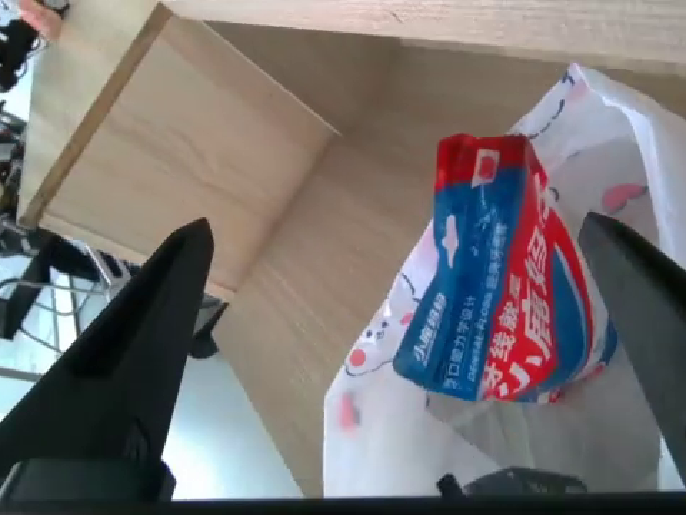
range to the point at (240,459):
152 cm
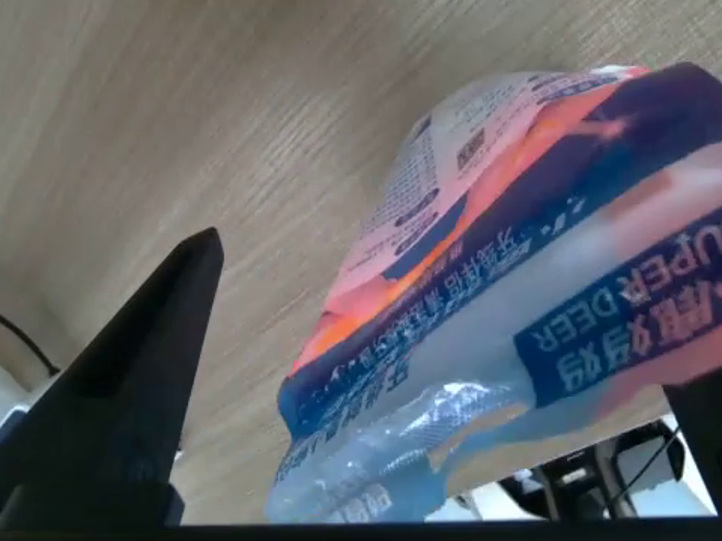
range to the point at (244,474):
36 cm
